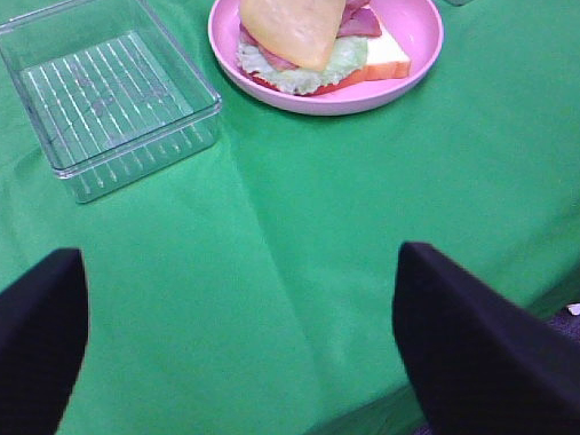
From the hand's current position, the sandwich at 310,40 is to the right.
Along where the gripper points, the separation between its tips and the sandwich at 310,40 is 37cm.
